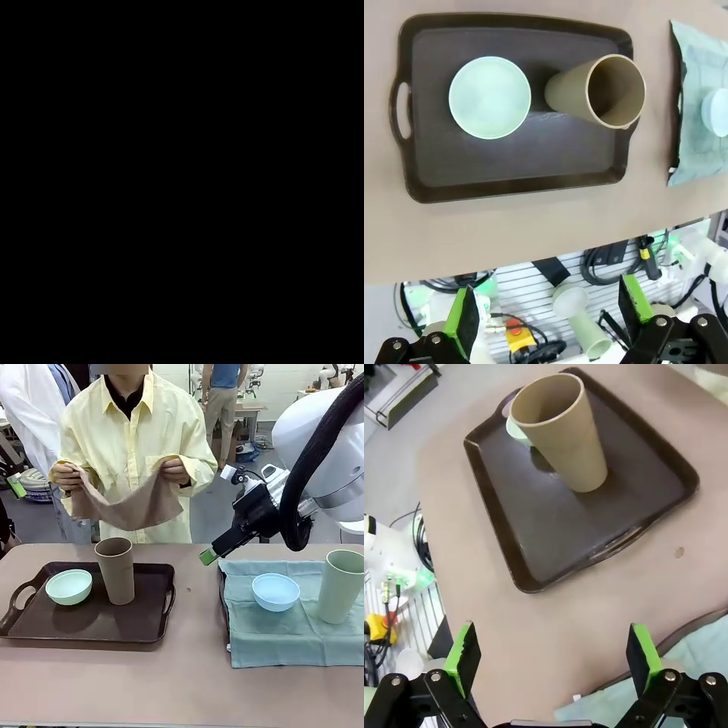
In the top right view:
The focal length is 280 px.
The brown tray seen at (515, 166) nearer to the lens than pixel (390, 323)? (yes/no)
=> yes
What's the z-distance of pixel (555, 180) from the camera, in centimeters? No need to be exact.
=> In camera coordinates, pixel (555, 180) has a depth of 48 cm.
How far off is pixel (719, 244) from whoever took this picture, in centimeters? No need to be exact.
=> From the lens, pixel (719, 244) is about 231 cm away.
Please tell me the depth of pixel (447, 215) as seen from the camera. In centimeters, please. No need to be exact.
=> The z-distance from the camera to pixel (447, 215) is 44 cm.
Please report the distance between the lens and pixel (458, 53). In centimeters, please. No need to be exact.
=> Pixel (458, 53) sits 37 cm from the camera.
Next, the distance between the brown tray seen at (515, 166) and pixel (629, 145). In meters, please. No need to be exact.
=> The actual distance between the brown tray seen at (515, 166) and pixel (629, 145) is close to 0.24 m.
